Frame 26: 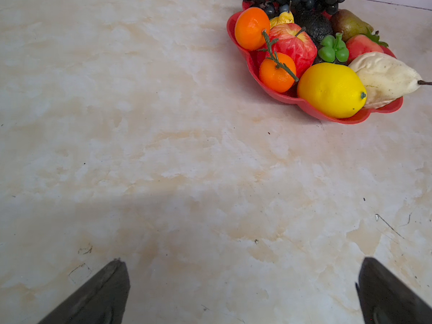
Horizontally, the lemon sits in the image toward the right.
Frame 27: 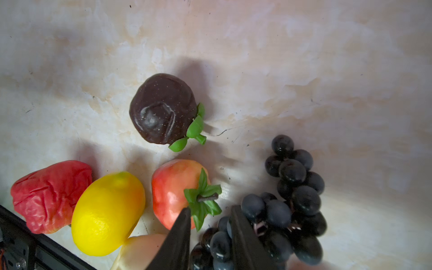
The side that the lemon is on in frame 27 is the left.
